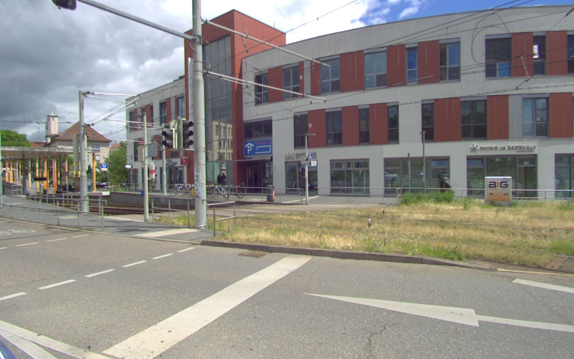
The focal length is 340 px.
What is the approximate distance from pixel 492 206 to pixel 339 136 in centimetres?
1259

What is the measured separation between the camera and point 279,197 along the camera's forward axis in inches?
1041

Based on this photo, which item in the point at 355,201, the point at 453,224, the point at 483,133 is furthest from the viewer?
the point at 483,133

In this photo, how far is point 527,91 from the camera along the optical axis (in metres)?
23.5

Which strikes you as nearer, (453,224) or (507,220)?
(453,224)

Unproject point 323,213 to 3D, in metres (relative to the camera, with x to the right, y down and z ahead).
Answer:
(1.57, 1.43, 15.26)

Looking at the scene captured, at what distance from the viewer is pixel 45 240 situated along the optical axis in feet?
28.9

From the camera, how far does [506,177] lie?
17475mm

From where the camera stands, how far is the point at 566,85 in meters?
23.4

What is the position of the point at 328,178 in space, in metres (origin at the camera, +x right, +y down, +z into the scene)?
(3.19, -0.09, 27.10)

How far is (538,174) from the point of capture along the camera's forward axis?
2365 centimetres

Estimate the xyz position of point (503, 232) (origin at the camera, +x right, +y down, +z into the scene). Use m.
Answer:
(5.60, 1.34, 9.28)

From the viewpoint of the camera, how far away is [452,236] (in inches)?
347

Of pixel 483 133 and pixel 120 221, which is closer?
pixel 120 221

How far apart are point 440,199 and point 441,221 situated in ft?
26.4

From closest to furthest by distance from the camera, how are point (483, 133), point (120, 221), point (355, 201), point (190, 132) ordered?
point (190, 132) → point (120, 221) → point (355, 201) → point (483, 133)

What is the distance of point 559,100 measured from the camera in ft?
76.8

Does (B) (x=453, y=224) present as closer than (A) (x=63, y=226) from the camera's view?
Yes

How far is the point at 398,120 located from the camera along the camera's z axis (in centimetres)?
2521

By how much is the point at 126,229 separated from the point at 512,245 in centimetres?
1033

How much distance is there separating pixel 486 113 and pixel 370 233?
1925 cm

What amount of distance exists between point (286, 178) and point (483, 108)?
15.0 metres

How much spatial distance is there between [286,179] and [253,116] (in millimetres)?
6497
